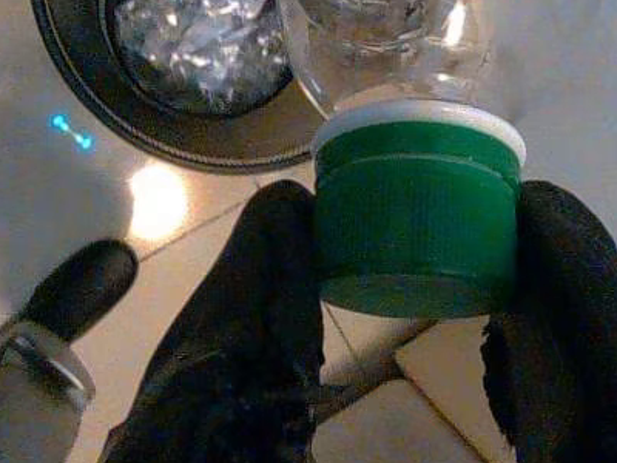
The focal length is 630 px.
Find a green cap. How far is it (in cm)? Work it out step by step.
Position in the image: (414, 210)
Edge pixels: (315, 216), (515, 221)
Apparent span = sqrt((515 - 315)^2 + (221 - 216)^2) = 200 px
Physical span: about 2.7 cm
Depth = focal length * physical span / apparent span = 630 * 2.7 / 200 = 8.5 cm
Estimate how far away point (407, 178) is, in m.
0.081
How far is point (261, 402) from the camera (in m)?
0.064
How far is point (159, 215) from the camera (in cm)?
65.6
